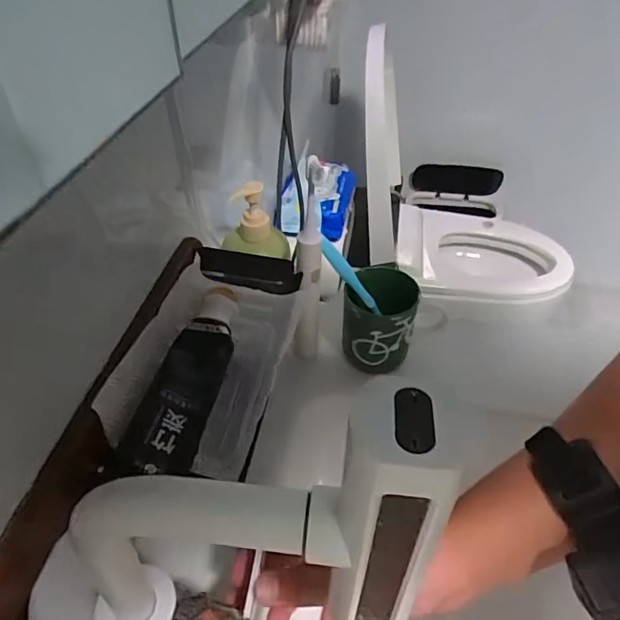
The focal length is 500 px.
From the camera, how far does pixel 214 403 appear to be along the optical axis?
38.8 centimetres

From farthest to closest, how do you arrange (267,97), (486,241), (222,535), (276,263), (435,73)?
(486,241) → (435,73) → (267,97) → (276,263) → (222,535)

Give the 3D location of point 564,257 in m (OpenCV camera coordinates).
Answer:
(0.684, -0.141, 1.331)

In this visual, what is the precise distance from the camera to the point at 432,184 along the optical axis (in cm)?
167.1

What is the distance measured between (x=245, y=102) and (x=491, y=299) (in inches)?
33.48

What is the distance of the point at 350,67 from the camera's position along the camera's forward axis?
1331 millimetres

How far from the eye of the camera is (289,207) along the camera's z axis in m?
0.837

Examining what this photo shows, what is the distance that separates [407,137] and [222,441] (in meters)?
1.315

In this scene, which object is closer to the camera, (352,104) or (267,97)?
(267,97)

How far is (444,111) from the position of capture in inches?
56.63

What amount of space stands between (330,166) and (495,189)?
948 millimetres

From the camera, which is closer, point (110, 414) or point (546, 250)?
point (110, 414)

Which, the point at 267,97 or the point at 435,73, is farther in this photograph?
the point at 435,73

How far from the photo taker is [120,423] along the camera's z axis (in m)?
0.385

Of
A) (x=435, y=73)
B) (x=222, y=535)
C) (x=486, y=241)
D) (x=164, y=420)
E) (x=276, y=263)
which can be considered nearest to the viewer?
(x=222, y=535)

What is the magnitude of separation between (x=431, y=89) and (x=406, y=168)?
296 mm

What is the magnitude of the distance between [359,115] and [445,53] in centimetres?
37.4

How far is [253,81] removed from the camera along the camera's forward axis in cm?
64.6

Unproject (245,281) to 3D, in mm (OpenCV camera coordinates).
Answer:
(-64, -29, 491)

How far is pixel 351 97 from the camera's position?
4.768 ft

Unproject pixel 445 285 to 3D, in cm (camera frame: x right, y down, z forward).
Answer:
(34.8, -6.2, 127.0)

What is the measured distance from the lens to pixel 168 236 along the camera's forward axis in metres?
0.544

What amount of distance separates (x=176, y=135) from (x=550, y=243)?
1105 millimetres
